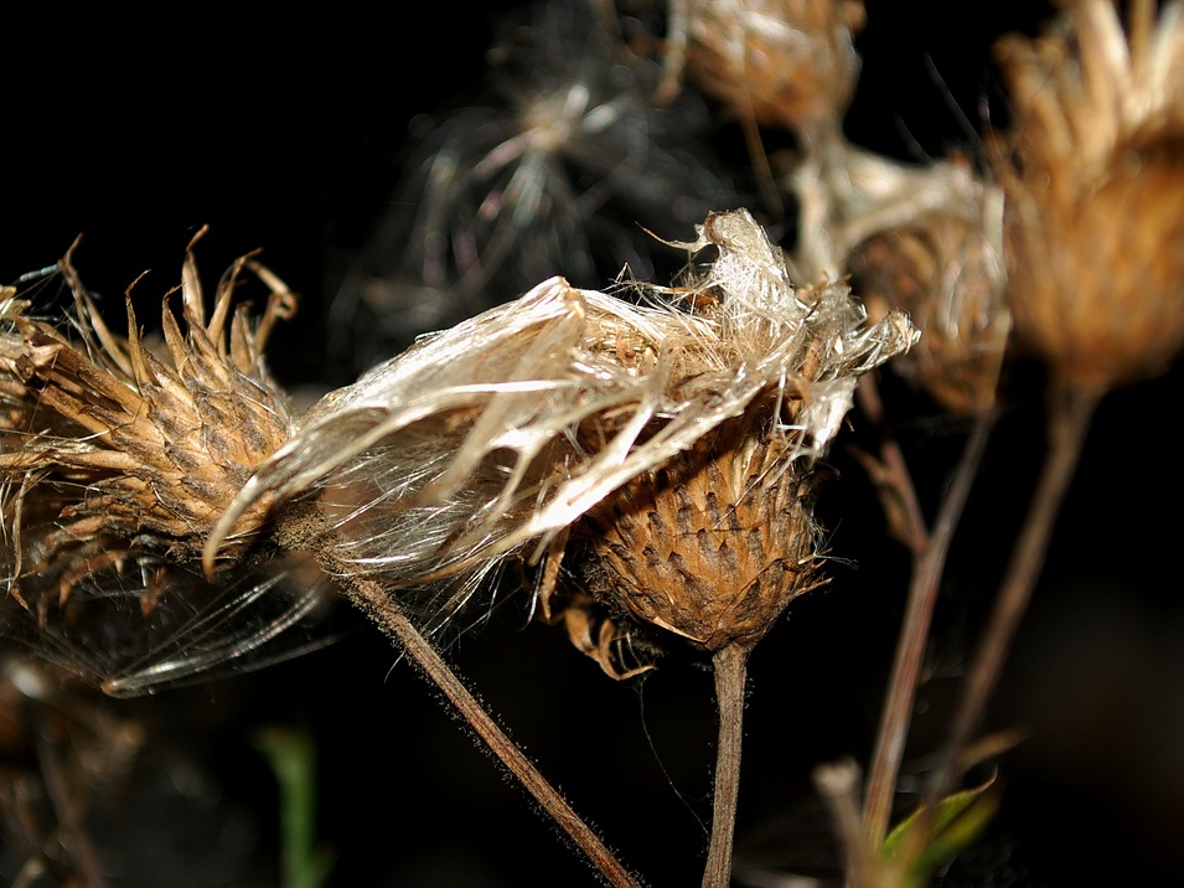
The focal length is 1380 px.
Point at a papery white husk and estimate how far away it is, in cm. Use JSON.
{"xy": [558, 411], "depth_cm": 5.7}
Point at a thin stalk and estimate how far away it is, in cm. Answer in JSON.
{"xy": [916, 634], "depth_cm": 7.0}
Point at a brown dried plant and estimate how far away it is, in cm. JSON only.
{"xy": [149, 471], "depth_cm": 5.8}
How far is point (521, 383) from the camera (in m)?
0.057
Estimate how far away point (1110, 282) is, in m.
0.065
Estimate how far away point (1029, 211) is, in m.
0.069
